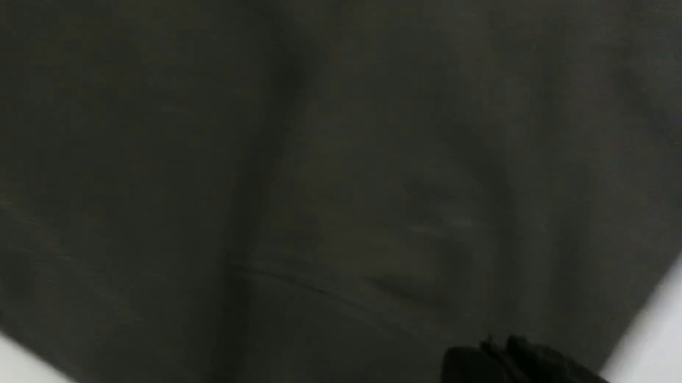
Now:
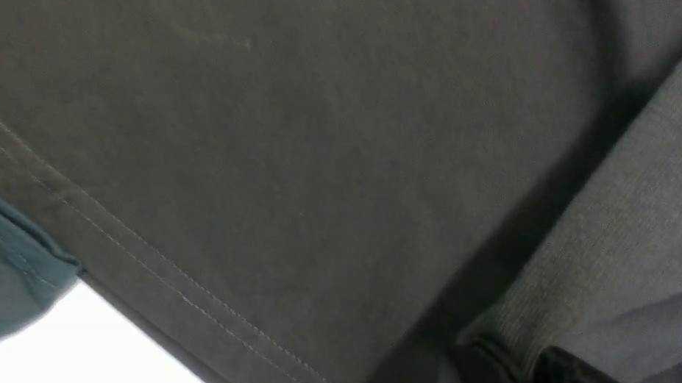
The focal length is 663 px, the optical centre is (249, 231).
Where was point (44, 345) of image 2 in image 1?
out of view
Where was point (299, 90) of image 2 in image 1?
out of view
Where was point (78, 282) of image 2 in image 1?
out of view
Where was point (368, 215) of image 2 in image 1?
out of view
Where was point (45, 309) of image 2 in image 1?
out of view
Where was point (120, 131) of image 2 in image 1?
out of view
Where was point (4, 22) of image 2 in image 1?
out of view
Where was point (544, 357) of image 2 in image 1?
on the gripper
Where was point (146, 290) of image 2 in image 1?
out of view
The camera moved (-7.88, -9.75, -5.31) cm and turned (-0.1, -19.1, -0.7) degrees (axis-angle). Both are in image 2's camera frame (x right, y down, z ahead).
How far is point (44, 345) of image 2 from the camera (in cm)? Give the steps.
In image 1: out of view, so can't triangulate
Estimated depth ≈ 24.4 cm
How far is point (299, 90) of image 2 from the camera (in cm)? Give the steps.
In image 1: out of view, so can't triangulate
Estimated depth ≈ 22.1 cm
